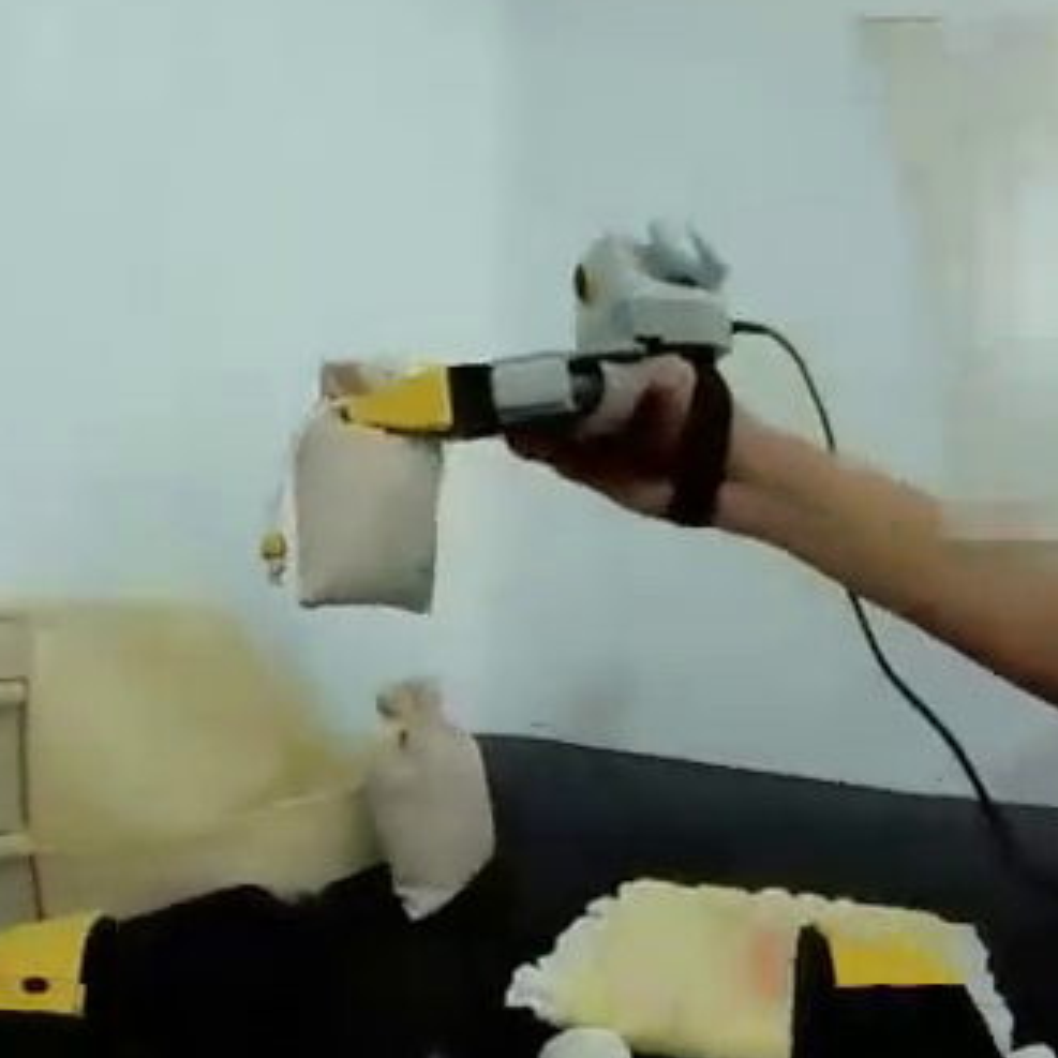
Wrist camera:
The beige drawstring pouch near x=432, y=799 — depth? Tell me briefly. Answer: 32.8cm, roughly.
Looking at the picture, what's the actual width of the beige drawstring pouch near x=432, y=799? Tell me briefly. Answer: Around 5.9cm, I'd say.
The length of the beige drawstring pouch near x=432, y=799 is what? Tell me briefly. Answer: Probably 11.6cm.
